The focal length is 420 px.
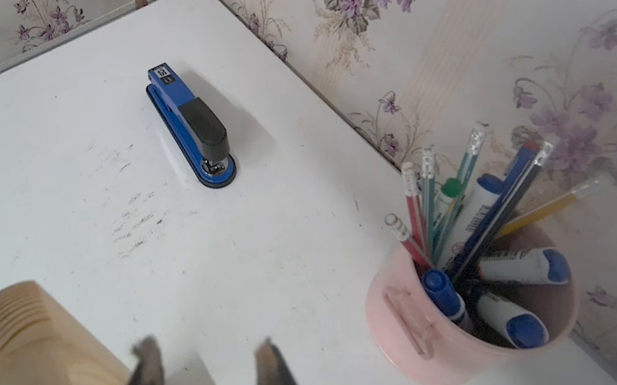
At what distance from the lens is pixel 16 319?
0.109m

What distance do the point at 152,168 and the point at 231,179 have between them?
0.086 metres

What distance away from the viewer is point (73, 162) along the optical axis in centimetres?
40.8

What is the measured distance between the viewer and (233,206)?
41.7 centimetres

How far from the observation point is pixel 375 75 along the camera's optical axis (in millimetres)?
450

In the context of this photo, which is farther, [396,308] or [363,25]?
[363,25]

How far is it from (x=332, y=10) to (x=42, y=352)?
16.24 inches

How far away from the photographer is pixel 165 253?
38.3cm

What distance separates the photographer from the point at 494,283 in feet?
1.084

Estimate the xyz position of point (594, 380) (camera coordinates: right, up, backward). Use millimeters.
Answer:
(204, -127, -401)

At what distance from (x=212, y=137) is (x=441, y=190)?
0.641ft

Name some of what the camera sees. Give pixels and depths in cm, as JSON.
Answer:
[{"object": "blue stapler", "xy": [193, 127], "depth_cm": 39.1}]

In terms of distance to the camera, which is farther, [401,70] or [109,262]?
[401,70]

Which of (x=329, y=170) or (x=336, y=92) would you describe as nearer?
(x=329, y=170)

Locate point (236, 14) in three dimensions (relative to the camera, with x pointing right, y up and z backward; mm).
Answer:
(-99, 234, -563)

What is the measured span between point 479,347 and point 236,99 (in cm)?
32.0

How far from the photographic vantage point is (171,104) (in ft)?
1.362

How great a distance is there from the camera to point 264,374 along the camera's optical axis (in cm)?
9.3
